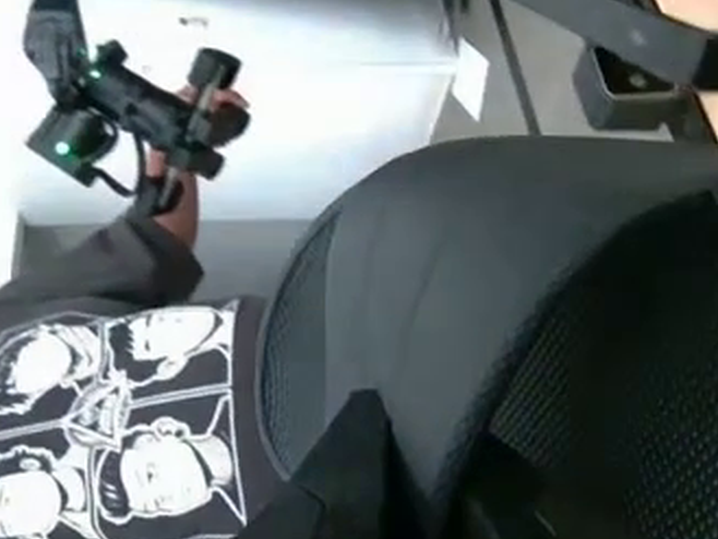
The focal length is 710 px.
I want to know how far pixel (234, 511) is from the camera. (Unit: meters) From the viewpoint of this photo, pixel (234, 511) is 0.67 meters away.
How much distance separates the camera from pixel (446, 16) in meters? From the look of it, pixel (446, 16) is 3.41 meters from the camera.
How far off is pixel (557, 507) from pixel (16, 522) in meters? The vector from pixel (16, 522) to pixel (557, 507) has a length of 0.71 meters.
